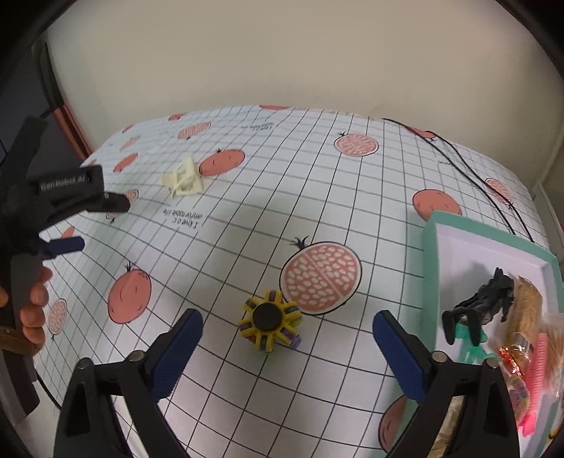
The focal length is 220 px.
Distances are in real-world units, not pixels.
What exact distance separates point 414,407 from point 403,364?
68mm

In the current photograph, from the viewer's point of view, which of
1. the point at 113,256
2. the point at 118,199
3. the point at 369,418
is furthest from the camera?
the point at 113,256

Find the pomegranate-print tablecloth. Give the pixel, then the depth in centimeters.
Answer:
(317,197), 22.2 centimeters

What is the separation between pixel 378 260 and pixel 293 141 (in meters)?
0.21

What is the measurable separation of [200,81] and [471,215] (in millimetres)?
626

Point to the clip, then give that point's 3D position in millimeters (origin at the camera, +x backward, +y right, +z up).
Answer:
[183, 178], at (-226, -120, 83)

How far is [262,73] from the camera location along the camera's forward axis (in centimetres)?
35.3

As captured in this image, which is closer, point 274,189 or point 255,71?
point 274,189

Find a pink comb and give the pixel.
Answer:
(538, 373)

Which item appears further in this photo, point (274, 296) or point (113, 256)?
point (113, 256)

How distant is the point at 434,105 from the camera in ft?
0.89

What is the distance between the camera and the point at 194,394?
0.13m

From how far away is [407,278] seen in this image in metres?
0.16

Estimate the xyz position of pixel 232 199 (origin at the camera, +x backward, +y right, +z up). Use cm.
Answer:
(-23.4, -5.9, 5.5)

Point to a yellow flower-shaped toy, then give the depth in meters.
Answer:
(270,324), 0.116 meters

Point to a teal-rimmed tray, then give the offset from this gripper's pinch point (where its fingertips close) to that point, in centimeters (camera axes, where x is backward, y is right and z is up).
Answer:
(432,268), offset (-1.4, 11.5, 2.1)

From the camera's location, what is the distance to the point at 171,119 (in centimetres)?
45.4

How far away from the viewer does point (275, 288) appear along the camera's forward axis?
0.17 m

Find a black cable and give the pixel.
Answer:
(460, 156)

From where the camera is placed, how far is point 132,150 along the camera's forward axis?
1.280 ft

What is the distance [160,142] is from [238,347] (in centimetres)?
44.5

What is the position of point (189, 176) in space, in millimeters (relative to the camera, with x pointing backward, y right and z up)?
(-225, -112, 84)

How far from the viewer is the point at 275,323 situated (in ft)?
0.38
